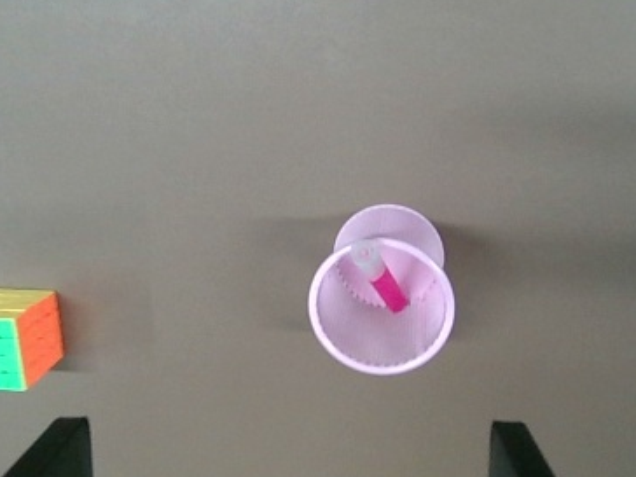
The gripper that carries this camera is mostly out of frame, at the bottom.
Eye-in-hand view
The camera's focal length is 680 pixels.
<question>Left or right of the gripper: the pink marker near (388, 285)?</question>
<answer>It's right for the pink marker near (388, 285).</answer>
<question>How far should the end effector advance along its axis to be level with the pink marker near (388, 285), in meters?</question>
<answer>0.310 m from the fingertips.</answer>
